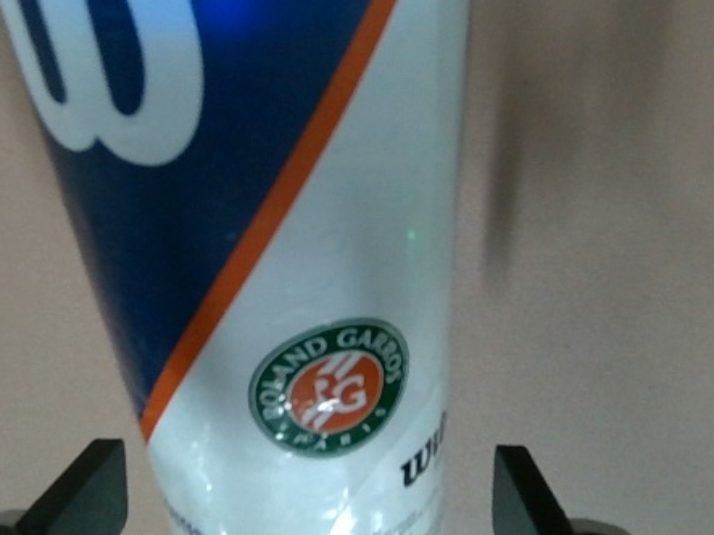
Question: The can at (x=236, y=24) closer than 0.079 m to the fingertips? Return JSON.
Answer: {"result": false}

